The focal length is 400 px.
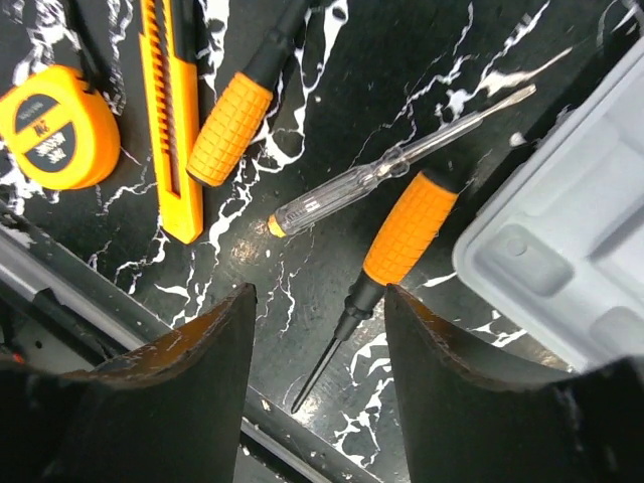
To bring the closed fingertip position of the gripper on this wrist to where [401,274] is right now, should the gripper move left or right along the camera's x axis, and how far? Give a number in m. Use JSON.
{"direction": "right", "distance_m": 0.037}

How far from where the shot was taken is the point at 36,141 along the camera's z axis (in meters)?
0.209

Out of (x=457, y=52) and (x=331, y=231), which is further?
(x=331, y=231)

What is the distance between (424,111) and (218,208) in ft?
0.385

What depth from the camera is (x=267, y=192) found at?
0.206 meters

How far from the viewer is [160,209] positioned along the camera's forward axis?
22.5 centimetres

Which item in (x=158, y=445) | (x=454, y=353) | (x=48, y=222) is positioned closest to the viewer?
(x=158, y=445)

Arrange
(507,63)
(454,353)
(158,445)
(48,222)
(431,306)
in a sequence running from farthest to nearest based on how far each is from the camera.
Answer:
1. (48,222)
2. (431,306)
3. (507,63)
4. (454,353)
5. (158,445)

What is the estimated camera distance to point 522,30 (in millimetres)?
161

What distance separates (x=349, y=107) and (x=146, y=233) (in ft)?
0.455

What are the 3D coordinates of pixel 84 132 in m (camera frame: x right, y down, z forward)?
(-0.125, -0.059, 0.201)

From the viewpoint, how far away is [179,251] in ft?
0.751

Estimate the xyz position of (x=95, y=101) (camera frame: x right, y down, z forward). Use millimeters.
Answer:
(-121, -76, 205)

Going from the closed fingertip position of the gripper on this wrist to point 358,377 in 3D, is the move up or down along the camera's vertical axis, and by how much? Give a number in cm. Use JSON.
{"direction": "down", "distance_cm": 5.5}

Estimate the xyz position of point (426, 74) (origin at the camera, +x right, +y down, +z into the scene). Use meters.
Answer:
(0.044, -0.076, 0.174)

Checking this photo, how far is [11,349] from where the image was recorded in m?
0.275

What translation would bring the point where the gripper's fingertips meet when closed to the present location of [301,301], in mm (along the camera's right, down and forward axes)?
(-12, 11, 69)

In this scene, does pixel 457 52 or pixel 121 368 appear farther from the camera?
pixel 457 52

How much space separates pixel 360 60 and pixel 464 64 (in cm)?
4.6

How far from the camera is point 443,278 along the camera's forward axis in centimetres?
19.5

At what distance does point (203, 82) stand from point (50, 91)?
0.078m

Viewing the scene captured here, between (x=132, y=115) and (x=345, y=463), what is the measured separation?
23.8 centimetres

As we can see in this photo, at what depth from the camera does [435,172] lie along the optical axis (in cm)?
18.0

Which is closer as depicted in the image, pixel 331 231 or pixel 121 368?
pixel 121 368

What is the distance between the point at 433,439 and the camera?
0.083 meters

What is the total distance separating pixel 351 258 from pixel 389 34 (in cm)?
10.6

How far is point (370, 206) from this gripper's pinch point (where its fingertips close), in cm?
6.5
